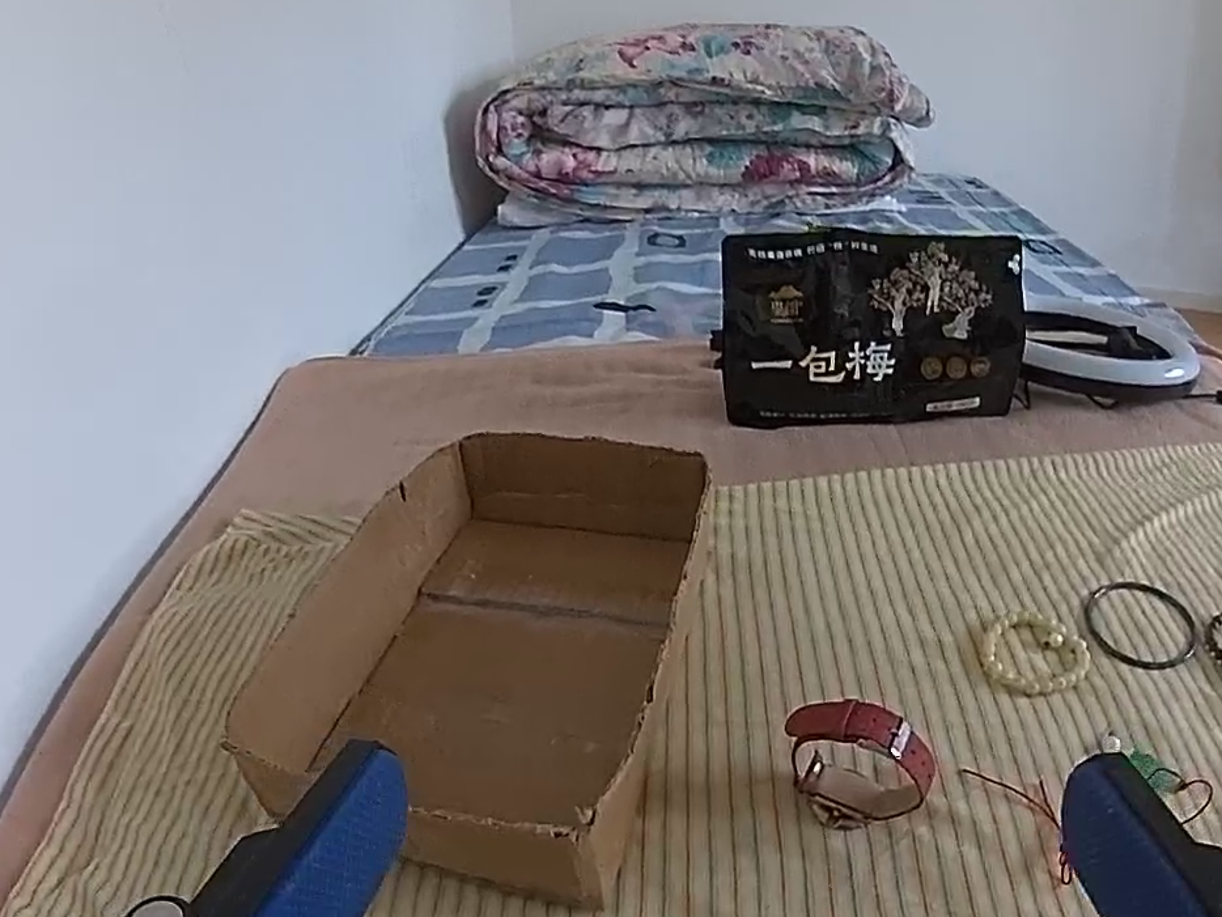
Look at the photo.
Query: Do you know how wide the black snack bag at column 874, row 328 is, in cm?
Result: I'd say 14.9cm.
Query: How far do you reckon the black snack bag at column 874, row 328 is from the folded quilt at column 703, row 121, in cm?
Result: About 80.1cm apart.
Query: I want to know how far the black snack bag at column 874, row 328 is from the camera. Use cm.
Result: Somewhere near 59.4cm.
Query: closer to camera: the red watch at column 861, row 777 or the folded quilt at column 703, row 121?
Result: The red watch is closer to the camera.
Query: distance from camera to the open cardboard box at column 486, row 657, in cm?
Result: Estimated at 40.5cm.
